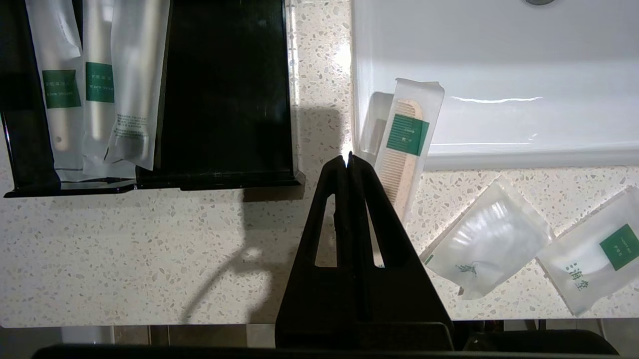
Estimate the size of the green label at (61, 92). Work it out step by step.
Actual size ~ 2.8 cm
Endpoints: (59, 70), (63, 107)
Size in pixels = sqrt((63 - 59)**2 + (107 - 70)**2) = 37 px
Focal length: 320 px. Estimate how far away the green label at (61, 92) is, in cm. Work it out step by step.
Depth = focal length * actual size / size in pixels = 320 * 2.8 / 37 = 24.2 cm
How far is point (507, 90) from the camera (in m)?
0.386
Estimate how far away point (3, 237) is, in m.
0.277
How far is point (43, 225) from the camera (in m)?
0.276
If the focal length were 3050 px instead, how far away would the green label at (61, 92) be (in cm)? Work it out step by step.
Depth = focal length * actual size / size in pixels = 3050 * 2.8 / 37 = 230.8 cm
